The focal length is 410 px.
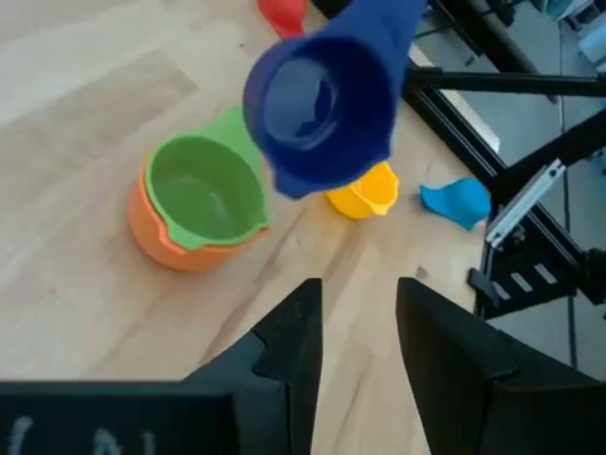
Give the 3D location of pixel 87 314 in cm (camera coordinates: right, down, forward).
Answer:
(-12.6, 5.1, 24.4)

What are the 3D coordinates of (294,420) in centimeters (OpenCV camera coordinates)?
(-0.1, 3.1, 6.5)

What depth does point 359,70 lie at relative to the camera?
199 mm

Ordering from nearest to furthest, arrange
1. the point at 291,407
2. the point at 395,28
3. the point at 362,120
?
the point at 291,407, the point at 395,28, the point at 362,120

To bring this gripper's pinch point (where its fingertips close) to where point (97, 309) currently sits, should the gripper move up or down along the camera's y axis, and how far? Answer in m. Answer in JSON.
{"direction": "down", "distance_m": 0.028}

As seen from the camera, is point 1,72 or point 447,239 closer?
point 1,72

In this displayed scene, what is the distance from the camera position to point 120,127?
310 mm

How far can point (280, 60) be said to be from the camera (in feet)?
0.613

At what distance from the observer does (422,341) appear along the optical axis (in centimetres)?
8.4

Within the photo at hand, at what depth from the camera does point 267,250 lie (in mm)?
336

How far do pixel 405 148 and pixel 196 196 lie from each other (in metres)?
0.325

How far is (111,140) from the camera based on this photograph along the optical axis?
301 mm

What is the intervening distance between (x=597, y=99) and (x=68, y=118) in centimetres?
59.1

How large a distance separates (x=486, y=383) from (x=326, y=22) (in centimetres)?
58.6

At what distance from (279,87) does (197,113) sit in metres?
0.182

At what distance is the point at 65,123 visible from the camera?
0.287 metres

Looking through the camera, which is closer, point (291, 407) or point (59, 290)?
point (291, 407)

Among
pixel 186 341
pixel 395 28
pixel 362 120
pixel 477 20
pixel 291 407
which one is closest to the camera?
pixel 291 407

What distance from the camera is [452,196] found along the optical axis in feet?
1.694

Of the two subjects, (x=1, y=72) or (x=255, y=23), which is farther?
(x=255, y=23)

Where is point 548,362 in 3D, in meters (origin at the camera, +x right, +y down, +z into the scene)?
(0.038, 0.021, 0.061)

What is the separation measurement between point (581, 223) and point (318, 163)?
366.0 centimetres

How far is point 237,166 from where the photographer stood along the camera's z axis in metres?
0.290

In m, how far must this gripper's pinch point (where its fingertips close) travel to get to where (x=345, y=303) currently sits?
0.254

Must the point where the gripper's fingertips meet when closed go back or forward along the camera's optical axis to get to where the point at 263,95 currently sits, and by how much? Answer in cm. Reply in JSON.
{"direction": "forward", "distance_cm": 8.0}

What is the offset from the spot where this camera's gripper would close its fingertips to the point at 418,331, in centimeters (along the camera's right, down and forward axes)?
(0.9, 0.2, -2.2)

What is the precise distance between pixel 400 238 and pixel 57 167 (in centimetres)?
32.1
